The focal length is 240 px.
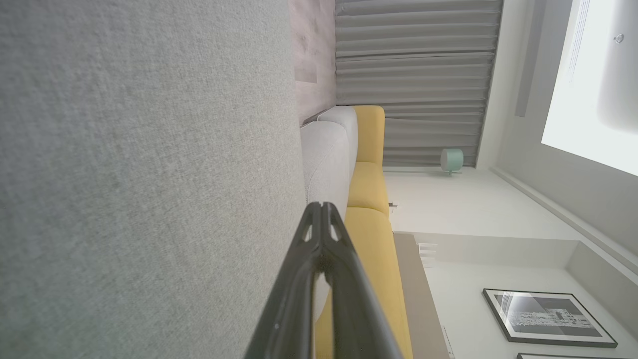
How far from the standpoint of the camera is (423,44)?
299.2cm

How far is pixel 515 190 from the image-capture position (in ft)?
9.11

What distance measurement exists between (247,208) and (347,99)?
3.48 meters

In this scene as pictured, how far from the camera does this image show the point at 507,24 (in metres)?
2.67

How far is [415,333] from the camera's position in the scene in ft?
3.77

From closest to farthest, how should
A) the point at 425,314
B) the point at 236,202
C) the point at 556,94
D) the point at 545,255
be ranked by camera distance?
the point at 236,202 → the point at 425,314 → the point at 545,255 → the point at 556,94

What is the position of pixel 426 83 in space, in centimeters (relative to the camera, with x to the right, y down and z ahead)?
(140.7, -140.9, 316.1)

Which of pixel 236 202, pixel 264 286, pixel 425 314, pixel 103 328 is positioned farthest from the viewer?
pixel 425 314

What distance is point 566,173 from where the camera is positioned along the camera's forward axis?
2236mm

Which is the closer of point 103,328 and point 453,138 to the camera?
point 103,328

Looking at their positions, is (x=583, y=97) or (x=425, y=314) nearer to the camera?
(x=425, y=314)

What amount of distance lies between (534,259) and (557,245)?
0.20m

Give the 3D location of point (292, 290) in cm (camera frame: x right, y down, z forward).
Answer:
(-0.7, 2.7, 6.4)

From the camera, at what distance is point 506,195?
8.634 feet

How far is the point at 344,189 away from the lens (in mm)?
1253

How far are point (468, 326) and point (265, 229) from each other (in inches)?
70.65

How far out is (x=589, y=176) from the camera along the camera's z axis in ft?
6.57

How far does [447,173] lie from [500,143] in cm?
77.3

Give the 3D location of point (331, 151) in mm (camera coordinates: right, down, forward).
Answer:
(50, -160, 996)

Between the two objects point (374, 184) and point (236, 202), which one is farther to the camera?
point (374, 184)

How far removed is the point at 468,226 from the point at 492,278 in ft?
1.45

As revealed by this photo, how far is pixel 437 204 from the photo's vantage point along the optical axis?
8.170ft

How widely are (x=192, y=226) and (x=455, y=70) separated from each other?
146.80 inches
